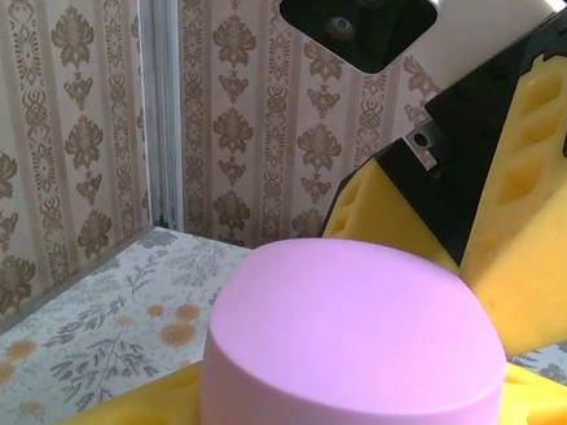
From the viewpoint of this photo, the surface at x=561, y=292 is 8.3 cm away.
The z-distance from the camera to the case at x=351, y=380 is 6.1 cm.
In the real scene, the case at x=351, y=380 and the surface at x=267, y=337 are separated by 1.3 cm, point to point.
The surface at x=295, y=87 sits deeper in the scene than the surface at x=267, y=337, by 65.3 cm.
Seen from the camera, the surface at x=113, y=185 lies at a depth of 77.1 cm.
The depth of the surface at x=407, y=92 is 66.1 cm.
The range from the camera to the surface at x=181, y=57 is 77.4 cm.
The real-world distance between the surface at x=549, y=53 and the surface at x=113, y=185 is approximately 73.2 cm.
